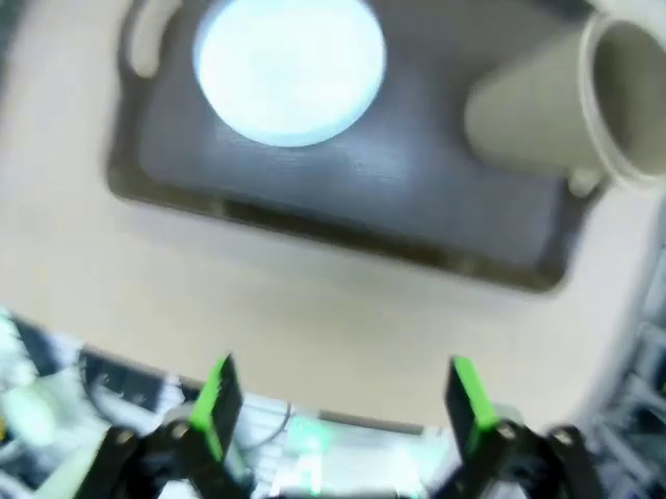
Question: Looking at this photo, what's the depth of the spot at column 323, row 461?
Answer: 47.4 cm

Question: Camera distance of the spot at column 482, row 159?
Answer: 27.7 cm

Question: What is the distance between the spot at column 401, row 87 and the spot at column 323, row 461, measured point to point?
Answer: 46.7 cm

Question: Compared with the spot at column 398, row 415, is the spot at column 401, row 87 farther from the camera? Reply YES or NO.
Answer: NO

